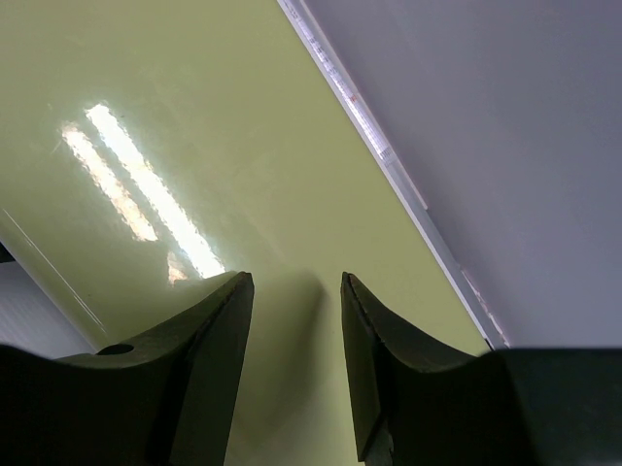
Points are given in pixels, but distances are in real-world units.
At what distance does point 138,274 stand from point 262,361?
58mm

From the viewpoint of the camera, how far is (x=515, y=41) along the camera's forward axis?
0.959 ft

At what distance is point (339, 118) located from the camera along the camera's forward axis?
6.86 inches

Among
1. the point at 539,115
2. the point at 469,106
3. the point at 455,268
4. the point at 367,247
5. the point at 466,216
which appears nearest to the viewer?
the point at 367,247

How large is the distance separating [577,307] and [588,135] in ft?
0.668

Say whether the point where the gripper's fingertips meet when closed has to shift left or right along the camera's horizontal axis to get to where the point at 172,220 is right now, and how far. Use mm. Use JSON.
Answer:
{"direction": "left", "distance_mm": 45}

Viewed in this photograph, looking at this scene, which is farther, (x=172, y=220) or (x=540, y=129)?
(x=540, y=129)

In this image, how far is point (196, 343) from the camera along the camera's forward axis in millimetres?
81

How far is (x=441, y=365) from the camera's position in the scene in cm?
6.5

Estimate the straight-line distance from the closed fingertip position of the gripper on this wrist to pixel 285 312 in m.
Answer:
0.015

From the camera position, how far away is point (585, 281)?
0.380 metres

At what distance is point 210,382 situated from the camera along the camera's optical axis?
0.090 metres

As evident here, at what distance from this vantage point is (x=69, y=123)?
0.130m

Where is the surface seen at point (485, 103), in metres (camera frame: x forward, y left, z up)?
(0.343, -0.158, 0.123)

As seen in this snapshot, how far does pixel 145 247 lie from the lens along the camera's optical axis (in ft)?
0.451

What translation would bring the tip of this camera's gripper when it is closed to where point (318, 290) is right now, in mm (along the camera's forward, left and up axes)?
(12, -9, -5)

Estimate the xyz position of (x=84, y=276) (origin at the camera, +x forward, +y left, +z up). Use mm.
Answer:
(130, 78, -13)

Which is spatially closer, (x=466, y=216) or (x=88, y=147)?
(x=88, y=147)

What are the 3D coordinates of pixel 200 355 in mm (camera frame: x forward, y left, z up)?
(82, 24, -25)

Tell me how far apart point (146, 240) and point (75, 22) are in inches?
3.14

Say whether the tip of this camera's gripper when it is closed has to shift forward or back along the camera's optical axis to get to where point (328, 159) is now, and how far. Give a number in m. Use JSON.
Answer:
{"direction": "forward", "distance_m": 0.020}

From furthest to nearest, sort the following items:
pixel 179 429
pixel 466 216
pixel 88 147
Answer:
pixel 466 216
pixel 88 147
pixel 179 429

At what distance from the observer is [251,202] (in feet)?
0.498

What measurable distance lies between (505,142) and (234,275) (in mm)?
311

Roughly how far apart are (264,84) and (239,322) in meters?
0.098

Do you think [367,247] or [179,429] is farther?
[367,247]

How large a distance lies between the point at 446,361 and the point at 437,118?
371mm
